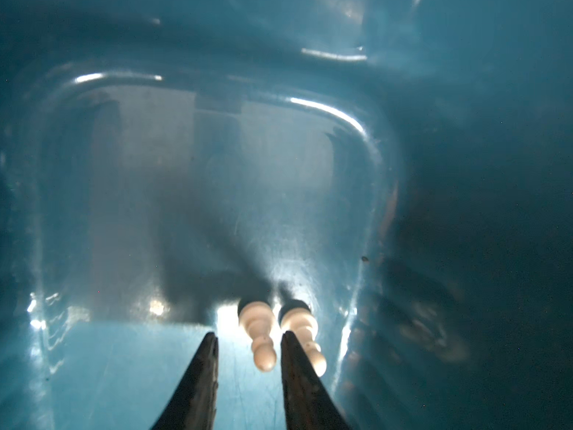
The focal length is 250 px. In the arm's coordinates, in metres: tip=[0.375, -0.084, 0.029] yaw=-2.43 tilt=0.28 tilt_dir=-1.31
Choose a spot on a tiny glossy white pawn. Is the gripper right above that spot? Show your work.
Tiny glossy white pawn: pixel (257, 318)
Where the gripper would land: (248, 348)
Error right in the image ≈ 0.004 m
Error up in the image ≈ 0.007 m
Image right, in the arm's axes = (cos(yaw), sin(yaw)) = (cos(-2.43), sin(-2.43)) = (-0.757, -0.653)
Image up, in the arm's axes = (-sin(yaw), cos(yaw)) = (0.653, -0.757)
Move = error right · image right + error up · image up = 0.004 · (-0.757, -0.653) + 0.007 · (0.653, -0.757) = (0.002, -0.008) m
Goal = tip + move = (0.375, -0.084) + (0.002, -0.008) = (0.377, -0.092) m
Length of the move = √(0.002² + (-0.008)²) = 0.008 m
Lined up (within 0.02 m)? 0.008 < 0.02, so yes
